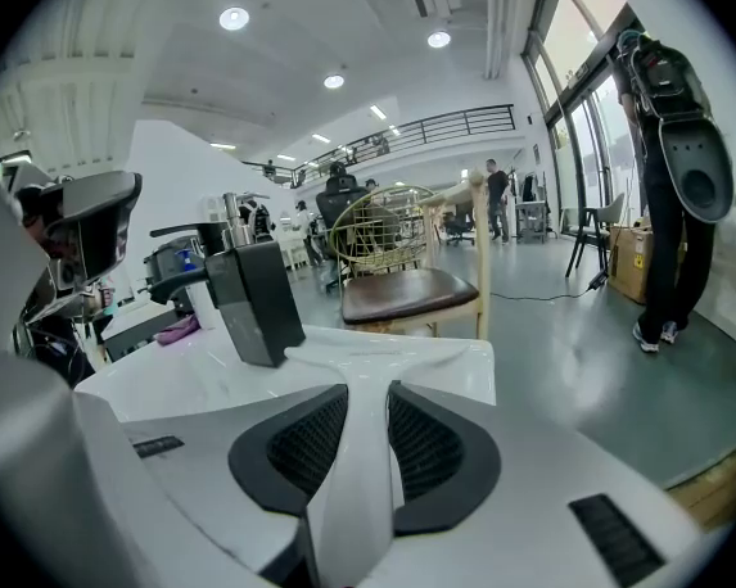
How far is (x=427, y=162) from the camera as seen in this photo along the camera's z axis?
4.849 m

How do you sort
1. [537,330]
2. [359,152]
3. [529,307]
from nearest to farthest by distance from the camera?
[537,330] → [529,307] → [359,152]

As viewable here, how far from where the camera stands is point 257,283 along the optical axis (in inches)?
7.34

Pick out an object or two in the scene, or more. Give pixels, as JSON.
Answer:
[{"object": "white T-shaped squeegee", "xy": [359, 460]}]

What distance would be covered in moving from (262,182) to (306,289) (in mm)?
3341

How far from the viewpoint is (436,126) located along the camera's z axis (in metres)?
4.204

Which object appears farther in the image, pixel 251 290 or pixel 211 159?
pixel 211 159

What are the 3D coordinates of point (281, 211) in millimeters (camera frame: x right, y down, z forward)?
(-2242, -2133, 4511)

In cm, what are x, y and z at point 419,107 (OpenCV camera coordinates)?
(148.1, -540.6, 409.0)

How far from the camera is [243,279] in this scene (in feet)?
0.560

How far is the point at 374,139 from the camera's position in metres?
5.150

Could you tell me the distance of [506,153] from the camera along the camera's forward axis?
392.1cm

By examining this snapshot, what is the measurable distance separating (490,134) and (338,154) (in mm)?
4875

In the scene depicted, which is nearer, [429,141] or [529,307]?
[529,307]

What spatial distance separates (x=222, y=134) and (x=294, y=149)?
281.1 centimetres

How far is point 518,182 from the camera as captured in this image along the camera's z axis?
3709 millimetres

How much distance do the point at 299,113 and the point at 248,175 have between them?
3.587 meters

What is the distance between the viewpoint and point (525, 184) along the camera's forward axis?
3.222 m
